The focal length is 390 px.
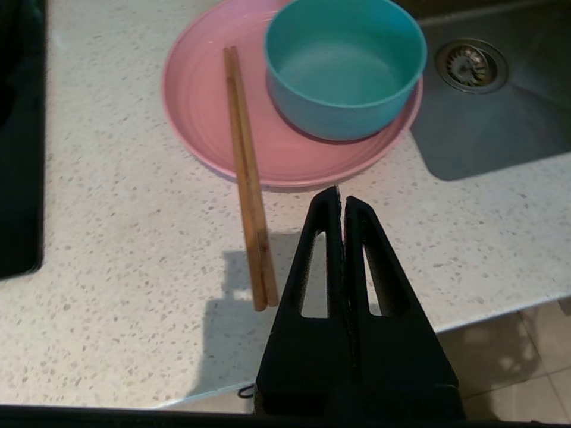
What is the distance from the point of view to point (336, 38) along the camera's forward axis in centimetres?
32.6

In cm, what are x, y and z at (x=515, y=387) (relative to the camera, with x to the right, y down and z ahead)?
(60.6, 45.9, 98.0)

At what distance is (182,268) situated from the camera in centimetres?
27.7

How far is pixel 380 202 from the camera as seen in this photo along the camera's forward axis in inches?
11.31

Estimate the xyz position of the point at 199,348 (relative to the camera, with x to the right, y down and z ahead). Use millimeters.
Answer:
(-56, 88, 254)

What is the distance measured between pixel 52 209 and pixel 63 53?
15.9 centimetres

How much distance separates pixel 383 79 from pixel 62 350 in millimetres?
308

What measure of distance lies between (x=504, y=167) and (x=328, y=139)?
14.1 centimetres

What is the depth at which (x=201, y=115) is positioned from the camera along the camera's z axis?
31.2 centimetres

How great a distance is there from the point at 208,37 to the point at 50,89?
0.479 feet

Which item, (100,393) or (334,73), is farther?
(334,73)

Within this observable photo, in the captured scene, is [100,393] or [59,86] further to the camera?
[59,86]

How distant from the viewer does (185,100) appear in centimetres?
31.4

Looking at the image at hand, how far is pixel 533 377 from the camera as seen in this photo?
3.239 ft

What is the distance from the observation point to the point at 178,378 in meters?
0.247

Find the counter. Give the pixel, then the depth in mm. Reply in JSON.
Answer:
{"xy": [128, 249], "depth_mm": 284}

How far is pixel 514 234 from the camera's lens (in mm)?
272
